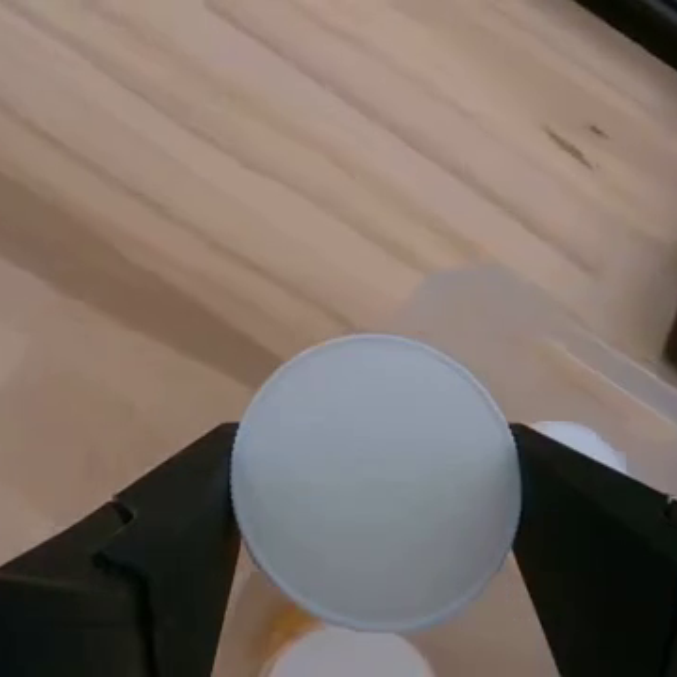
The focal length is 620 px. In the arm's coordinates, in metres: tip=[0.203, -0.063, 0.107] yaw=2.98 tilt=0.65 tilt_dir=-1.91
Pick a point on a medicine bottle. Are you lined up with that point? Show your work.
Medicine bottle: at (375, 482)
Spot straight below the gripper: (380, 448)
Offset right in the image ≈ -0.005 m
Offset up in the image ≈ -0.007 m
Image right, in the arm's axes = (cos(yaw), sin(yaw)) = (cos(2.98), sin(2.98)) = (-0.987, 0.161)
Image up, in the arm's axes = (-sin(yaw), cos(yaw)) = (-0.161, -0.987)
Move = offset right * image right + offset up * image up = -0.005 * (-0.987, 0.161) + (-0.007) * (-0.161, -0.987) = (0.006, 0.006) m
Target = tip + move = (0.203, -0.063) + (0.006, 0.006) = (0.209, -0.057) m
Length of the move = sqrt(0.006^2 + 0.006^2) = 0.008 m
Lined up (within 0.02 m)? 0.008 < 0.02, so yes
